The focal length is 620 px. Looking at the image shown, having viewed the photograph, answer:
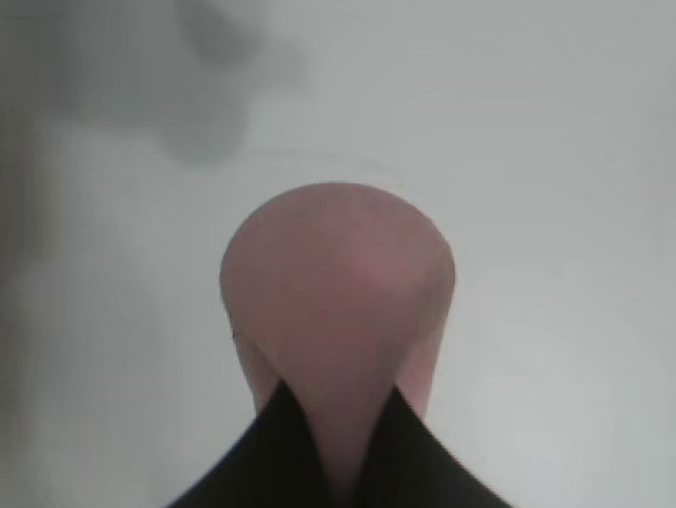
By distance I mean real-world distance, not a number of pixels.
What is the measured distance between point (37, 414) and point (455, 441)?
226 mm

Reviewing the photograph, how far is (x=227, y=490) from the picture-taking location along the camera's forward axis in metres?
0.073

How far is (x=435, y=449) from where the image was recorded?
0.085 metres

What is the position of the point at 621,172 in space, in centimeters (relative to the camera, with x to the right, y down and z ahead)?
(14.8, -4.3, 32.9)

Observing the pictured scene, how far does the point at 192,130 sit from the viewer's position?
330 mm

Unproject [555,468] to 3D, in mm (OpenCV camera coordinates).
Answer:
(116, 113, 341)

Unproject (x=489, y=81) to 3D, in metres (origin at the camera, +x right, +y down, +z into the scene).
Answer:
(0.080, -0.091, 0.326)

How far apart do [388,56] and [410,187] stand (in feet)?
0.228

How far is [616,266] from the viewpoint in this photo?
333mm

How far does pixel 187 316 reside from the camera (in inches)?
13.32

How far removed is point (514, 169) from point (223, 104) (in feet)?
0.516

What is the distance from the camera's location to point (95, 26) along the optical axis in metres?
0.327

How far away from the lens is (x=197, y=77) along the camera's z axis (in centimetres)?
32.8

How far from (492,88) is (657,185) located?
0.326ft

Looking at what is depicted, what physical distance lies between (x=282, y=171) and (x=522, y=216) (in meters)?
0.129

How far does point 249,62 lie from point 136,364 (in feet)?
0.566

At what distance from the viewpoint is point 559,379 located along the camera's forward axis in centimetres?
33.8

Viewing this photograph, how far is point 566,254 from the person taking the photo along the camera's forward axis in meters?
0.332
